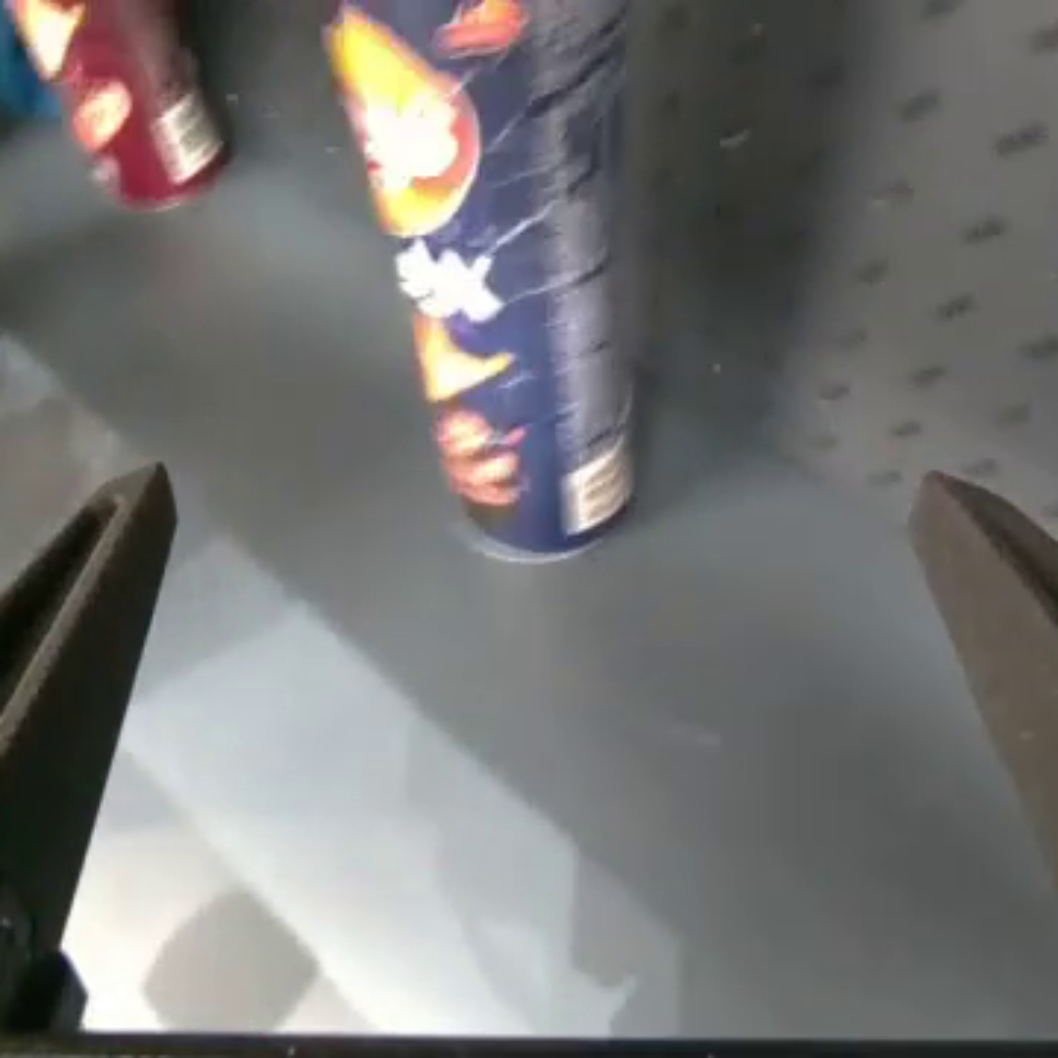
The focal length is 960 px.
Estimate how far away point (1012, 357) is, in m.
0.254
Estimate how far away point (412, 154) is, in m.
0.210
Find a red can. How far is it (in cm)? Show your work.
Location: (116, 63)
Opposite edges: (67, 113), (190, 57)
Apparent size = √((190 − 67)² + (113 − 57)²) = 135 px
Physical size ≈ 6.1 cm
Distance = focal length × physical size ÷ apparent size = 960 × 6.1 ÷ 135 = 43.4 cm
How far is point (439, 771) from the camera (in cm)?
29.9
